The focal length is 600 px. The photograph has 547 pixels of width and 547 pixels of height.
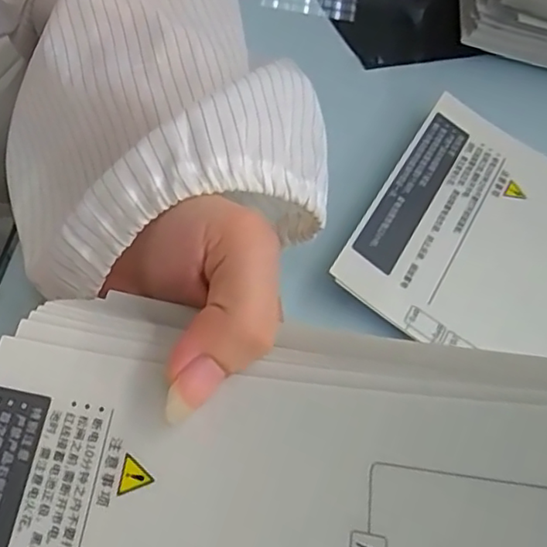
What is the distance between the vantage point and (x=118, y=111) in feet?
0.762

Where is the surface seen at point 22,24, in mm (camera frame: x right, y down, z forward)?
(-143, -143, 306)

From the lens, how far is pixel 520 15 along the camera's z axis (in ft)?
1.075

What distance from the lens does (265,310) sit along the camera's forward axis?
175mm

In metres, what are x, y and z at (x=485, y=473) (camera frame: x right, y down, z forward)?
(0.046, 0.044, 0.158)

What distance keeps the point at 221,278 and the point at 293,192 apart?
0.060m

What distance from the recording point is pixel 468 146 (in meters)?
0.317

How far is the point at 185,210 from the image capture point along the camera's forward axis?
0.638 ft

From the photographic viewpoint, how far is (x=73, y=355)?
0.616ft

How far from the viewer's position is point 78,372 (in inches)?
7.33

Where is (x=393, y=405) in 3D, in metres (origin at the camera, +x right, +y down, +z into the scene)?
(0.029, 0.032, 0.170)

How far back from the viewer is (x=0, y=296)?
263mm

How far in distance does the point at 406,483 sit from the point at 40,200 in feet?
0.597

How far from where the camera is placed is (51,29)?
242 mm

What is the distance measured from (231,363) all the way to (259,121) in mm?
92

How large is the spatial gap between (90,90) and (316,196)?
10.4cm
